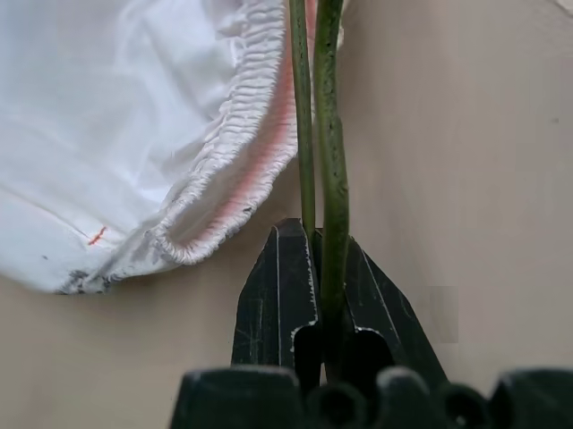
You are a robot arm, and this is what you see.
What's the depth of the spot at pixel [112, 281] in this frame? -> ~5.4 inches.
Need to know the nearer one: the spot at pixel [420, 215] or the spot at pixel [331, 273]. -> The spot at pixel [331, 273].
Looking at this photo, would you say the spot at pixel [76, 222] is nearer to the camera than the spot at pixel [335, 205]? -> No.
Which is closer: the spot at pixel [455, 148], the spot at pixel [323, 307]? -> The spot at pixel [323, 307].
